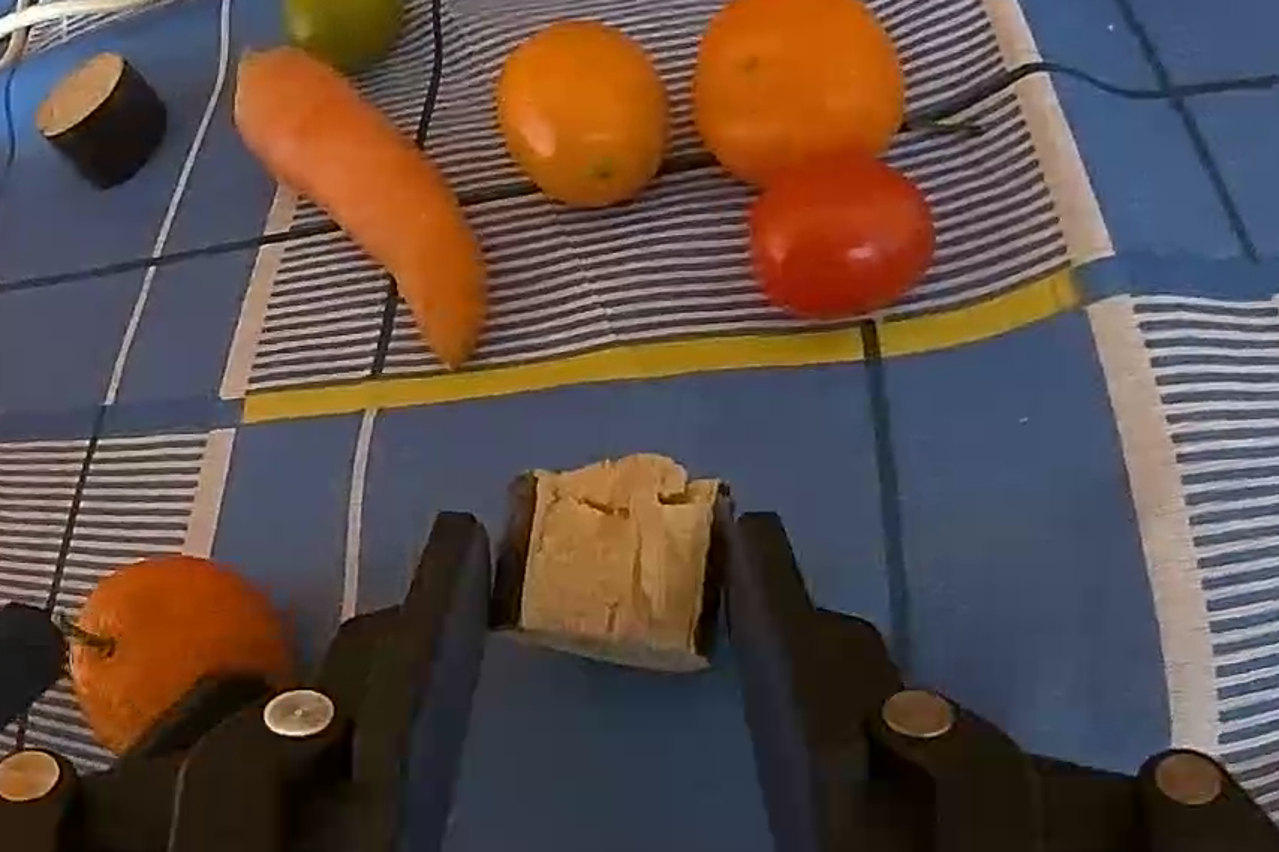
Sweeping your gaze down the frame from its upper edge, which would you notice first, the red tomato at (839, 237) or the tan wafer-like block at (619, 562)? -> the red tomato
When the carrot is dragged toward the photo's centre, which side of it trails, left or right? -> left
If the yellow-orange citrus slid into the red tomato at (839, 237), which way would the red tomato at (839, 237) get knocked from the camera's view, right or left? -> right
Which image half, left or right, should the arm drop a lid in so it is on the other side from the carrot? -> right
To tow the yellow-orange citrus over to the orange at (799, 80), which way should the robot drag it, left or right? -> right
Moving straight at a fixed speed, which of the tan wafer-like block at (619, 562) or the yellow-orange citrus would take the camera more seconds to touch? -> the yellow-orange citrus
